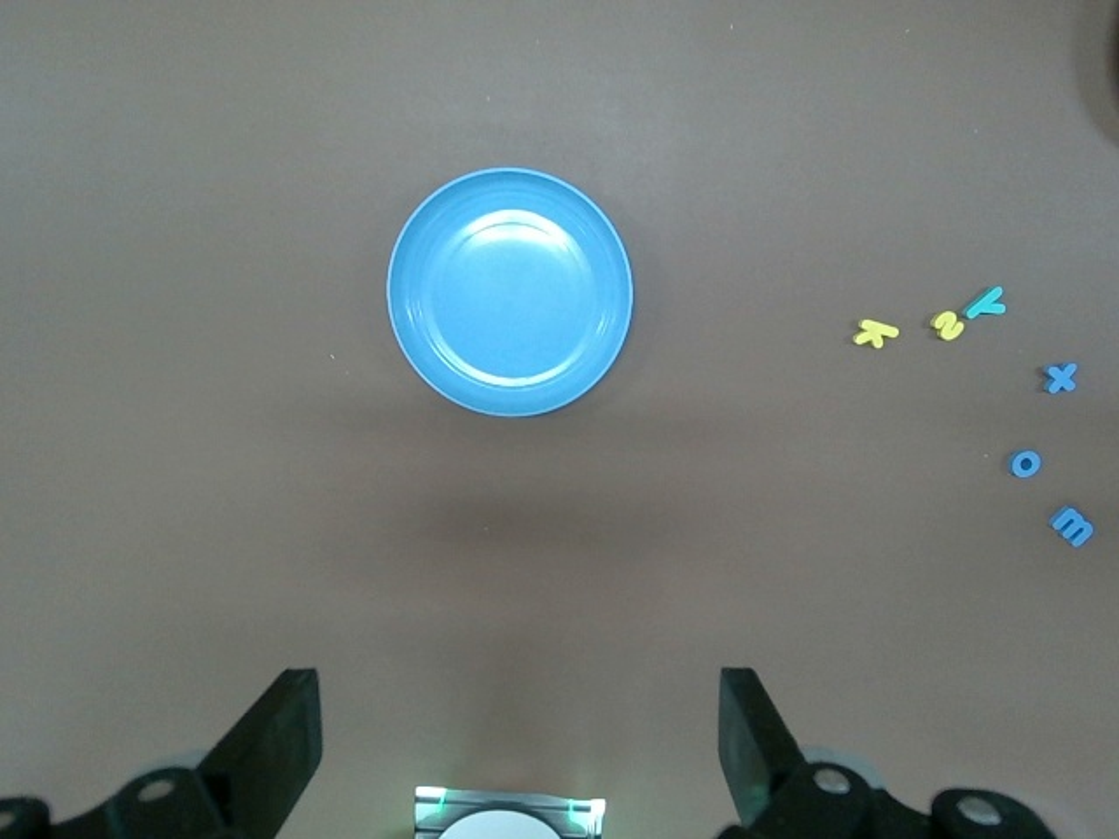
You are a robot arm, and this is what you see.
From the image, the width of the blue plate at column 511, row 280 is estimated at 0.20 m.
